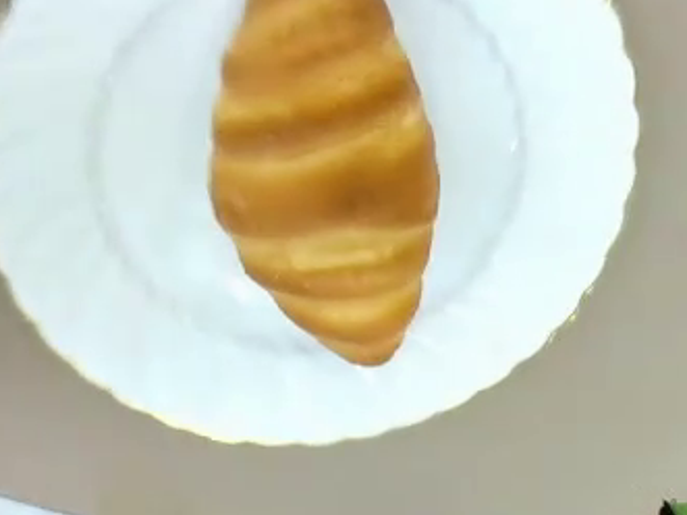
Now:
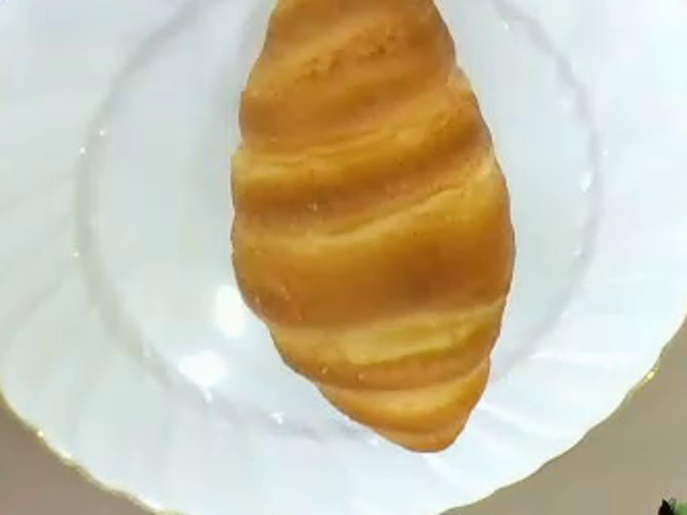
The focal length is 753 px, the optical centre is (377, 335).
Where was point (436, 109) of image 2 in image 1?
[372, 66]
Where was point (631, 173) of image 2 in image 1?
[549, 135]
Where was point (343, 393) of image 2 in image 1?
[290, 299]
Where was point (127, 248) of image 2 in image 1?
[126, 173]
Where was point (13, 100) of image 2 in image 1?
[43, 48]
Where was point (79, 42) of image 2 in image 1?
[99, 5]
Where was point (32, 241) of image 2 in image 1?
[49, 163]
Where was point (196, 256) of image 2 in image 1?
[181, 184]
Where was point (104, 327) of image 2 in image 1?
[102, 239]
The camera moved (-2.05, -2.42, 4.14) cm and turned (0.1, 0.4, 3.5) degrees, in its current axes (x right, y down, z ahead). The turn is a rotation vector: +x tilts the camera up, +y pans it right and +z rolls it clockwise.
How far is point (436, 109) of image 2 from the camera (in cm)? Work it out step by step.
In image 1: (372, 66)
Lens distortion: too large to triangulate
Depth ≈ 16.0 cm
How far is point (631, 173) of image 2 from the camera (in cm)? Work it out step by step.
In image 1: (549, 135)
Lens distortion: too large to triangulate
Depth ≈ 20.4 cm
